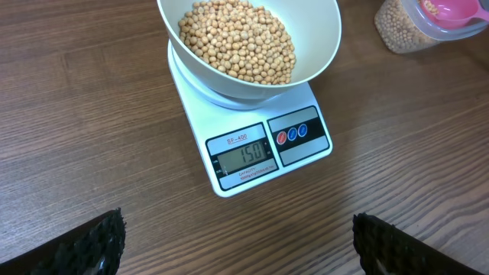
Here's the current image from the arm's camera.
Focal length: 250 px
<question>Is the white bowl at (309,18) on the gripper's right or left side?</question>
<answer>right</answer>
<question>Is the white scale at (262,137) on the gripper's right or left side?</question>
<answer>right</answer>
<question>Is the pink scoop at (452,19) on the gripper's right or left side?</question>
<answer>right</answer>
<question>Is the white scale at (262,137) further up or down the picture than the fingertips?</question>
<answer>up</answer>
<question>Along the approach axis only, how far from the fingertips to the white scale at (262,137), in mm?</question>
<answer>173 millimeters</answer>
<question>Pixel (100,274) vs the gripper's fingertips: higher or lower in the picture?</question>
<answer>lower</answer>
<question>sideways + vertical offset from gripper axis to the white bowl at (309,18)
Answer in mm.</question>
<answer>right 69 millimeters / up 71 millimeters</answer>
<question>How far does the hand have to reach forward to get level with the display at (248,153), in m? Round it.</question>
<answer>0.16 meters</answer>
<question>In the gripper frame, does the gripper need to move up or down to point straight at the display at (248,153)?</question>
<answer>down</answer>
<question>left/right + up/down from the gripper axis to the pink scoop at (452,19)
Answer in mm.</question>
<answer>right 293 millimeters / up 70 millimeters</answer>
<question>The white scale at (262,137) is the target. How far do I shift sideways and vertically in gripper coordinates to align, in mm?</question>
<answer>right 19 millimeters / down 46 millimeters</answer>
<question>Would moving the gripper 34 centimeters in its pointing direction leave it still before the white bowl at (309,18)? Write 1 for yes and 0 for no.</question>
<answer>0</answer>
